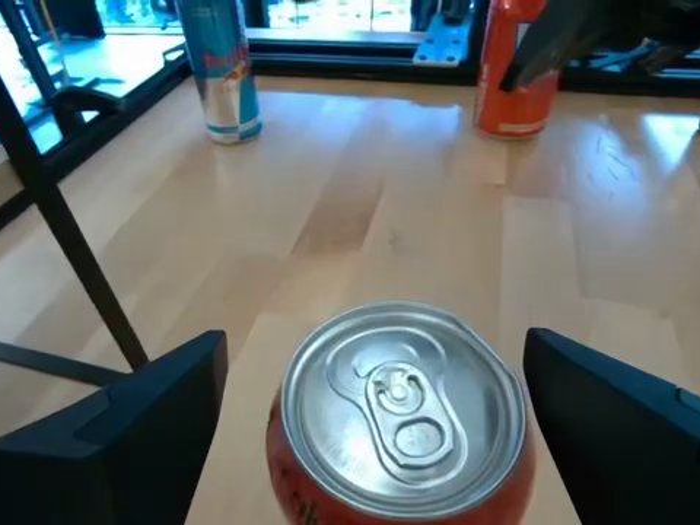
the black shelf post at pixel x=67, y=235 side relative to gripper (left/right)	Left
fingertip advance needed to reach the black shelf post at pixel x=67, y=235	3.0 inches
